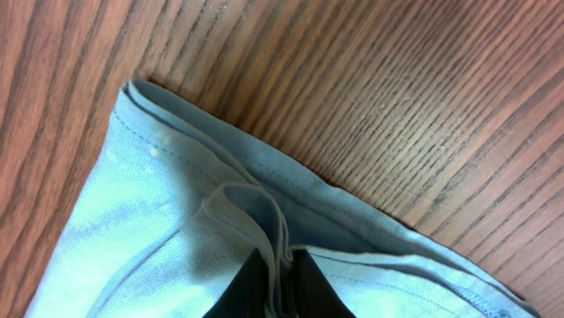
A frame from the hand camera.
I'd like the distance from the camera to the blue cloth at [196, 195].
approx. 11.3 centimetres
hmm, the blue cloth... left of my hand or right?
left
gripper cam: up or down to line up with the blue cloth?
up
